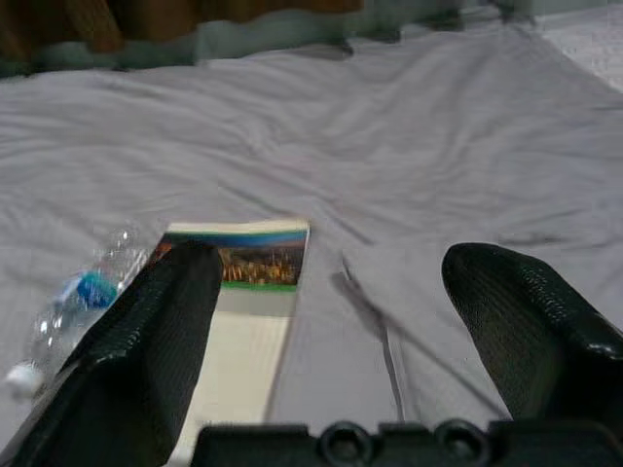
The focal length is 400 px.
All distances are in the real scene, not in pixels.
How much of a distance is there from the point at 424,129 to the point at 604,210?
0.956 feet

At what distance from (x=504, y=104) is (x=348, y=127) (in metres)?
0.266

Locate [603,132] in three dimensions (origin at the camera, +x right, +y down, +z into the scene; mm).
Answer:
(415, -138, 563)

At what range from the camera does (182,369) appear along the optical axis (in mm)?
72

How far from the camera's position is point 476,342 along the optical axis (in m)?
0.088

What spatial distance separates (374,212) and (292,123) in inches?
11.34

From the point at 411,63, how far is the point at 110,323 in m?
0.879

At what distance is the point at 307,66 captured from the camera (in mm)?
872

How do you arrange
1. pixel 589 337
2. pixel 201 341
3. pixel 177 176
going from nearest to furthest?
pixel 589 337 → pixel 201 341 → pixel 177 176

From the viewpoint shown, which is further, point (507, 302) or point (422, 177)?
point (422, 177)

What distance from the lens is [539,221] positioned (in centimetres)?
41.9

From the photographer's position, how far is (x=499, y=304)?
3.07 inches

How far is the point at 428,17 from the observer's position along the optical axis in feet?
3.143

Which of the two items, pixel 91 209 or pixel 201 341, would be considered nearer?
pixel 201 341

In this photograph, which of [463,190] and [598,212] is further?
[463,190]

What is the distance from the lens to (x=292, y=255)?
453mm

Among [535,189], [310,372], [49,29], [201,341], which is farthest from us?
[49,29]

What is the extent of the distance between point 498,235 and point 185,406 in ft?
1.321

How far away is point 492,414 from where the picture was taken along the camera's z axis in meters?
0.279

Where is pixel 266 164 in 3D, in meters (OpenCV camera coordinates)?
(-0.070, -0.100, 0.612)

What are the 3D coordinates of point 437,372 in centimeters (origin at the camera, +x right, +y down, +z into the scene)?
(9.7, 11.0, 30.5)

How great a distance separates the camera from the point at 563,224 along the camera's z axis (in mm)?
408

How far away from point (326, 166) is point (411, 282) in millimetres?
277
